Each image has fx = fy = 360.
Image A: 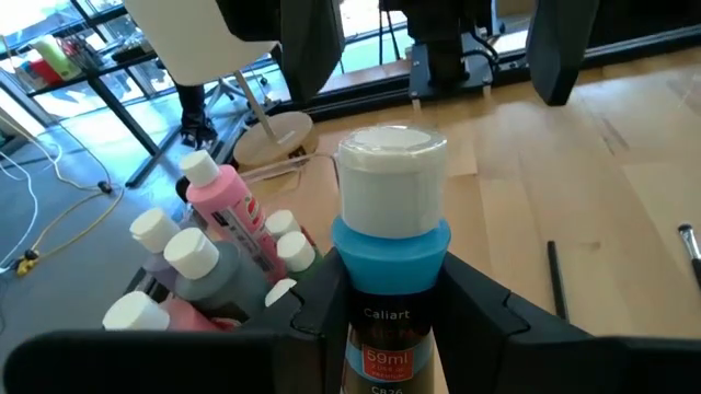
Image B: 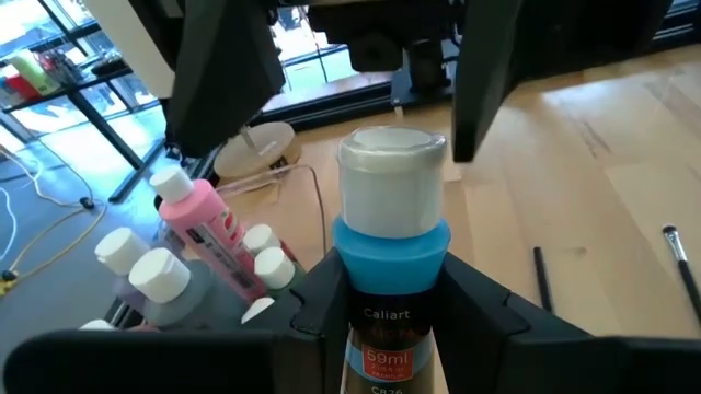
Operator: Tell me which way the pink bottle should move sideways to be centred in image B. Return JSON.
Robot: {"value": "right"}
